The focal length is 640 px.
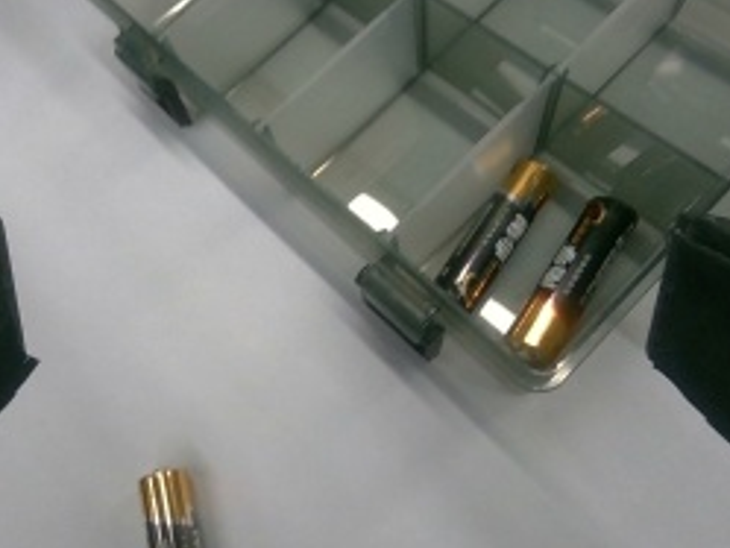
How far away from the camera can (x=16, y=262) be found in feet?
0.696

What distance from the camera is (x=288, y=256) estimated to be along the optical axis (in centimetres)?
20.3

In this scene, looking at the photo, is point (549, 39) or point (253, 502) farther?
point (549, 39)

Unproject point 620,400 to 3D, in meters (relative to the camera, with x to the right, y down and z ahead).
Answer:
(0.068, 0.034, 0.181)

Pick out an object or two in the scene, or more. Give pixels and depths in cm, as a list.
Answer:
- organiser box [282, 54]: 22.9 cm

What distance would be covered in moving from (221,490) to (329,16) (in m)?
0.167

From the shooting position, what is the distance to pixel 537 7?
0.223 metres

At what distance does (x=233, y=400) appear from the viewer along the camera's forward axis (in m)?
0.190

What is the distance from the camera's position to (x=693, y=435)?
177 millimetres

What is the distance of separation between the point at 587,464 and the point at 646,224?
0.229ft

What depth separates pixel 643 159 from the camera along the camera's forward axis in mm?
171

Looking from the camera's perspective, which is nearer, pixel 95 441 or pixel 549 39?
pixel 95 441

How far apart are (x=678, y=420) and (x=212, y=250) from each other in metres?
0.142

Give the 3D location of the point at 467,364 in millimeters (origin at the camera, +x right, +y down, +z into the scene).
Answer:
(29, 26, 187)

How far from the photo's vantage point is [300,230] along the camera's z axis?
20.5 centimetres

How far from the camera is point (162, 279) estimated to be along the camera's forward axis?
0.204 meters

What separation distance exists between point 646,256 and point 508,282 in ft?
0.127
